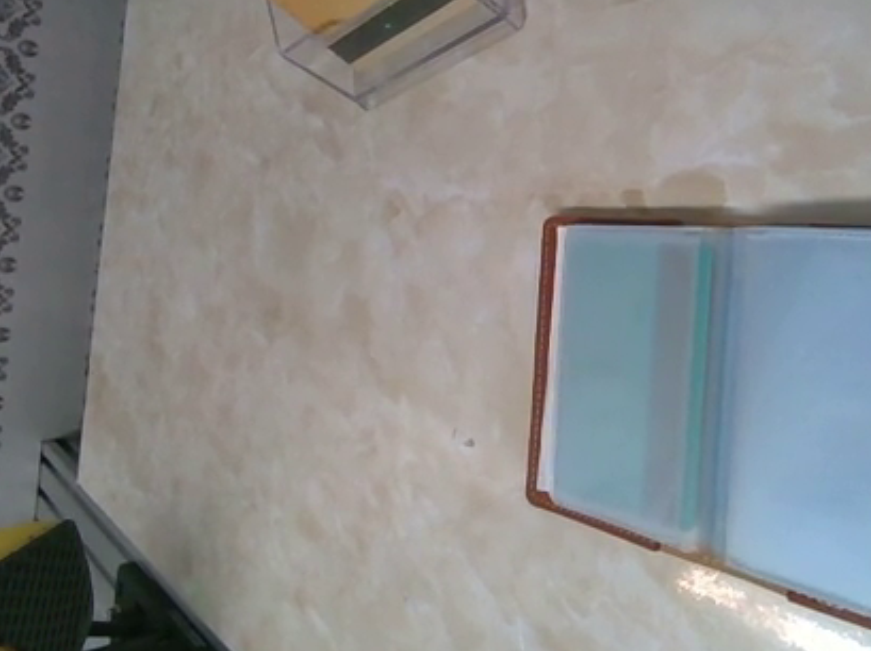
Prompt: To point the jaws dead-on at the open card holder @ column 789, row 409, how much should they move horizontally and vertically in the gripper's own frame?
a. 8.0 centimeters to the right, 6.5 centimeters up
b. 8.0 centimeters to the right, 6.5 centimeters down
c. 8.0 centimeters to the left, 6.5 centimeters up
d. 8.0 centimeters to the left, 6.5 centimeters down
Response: b.

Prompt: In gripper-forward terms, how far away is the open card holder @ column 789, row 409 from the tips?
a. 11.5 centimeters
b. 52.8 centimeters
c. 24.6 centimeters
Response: a.

